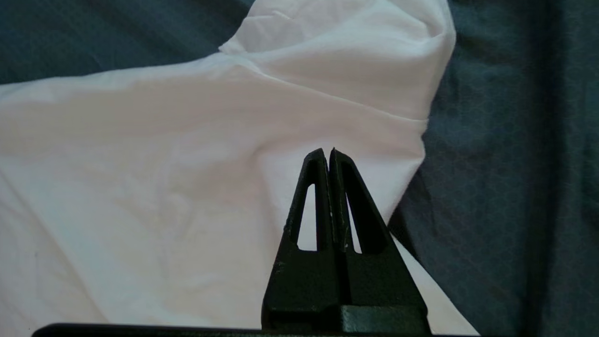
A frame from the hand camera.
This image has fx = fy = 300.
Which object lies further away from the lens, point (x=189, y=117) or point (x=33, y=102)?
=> point (x=33, y=102)
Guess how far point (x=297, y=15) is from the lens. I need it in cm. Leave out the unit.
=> 18
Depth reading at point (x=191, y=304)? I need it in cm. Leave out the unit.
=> 23
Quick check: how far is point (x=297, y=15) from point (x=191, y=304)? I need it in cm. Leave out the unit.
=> 21
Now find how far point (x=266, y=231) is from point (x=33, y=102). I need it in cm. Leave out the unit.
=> 21
